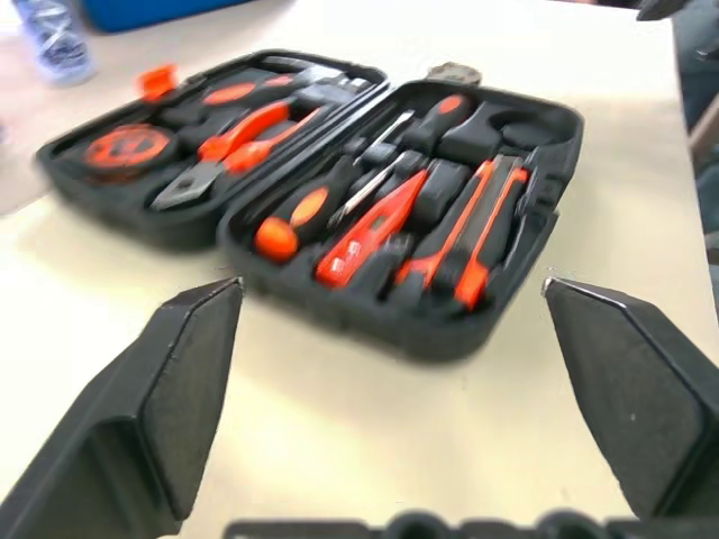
1. Depth of the surface at (504, 109) from the viewer?
Options: 32 cm | 69 cm
32 cm
2. I'm trying to tell which is farther from the camera, the surface at (321, 248) or the surface at (348, 143).
Options: the surface at (348, 143) | the surface at (321, 248)
the surface at (348, 143)
3. Of the surface at (436, 229) and the surface at (288, 428), is the latter farther from the camera?
Options: Yes | No
No
4. what depth is the surface at (190, 202) at
Options: 51 cm | 23 cm
23 cm
5. Could you estimate how far the surface at (208, 172) is from the camera?
Options: 17 cm | 55 cm | 37 cm | 25 cm
25 cm
6. Checking: how far is the surface at (288, 428) from the surface at (348, 143)?
Options: 4 cm | 7 cm | 11 cm | 18 cm
18 cm
7. How far would I have to move to get from the surface at (436, 229) to the surface at (208, 172) in a straight line?
Options: 7 cm | 9 cm | 13 cm | 19 cm
13 cm
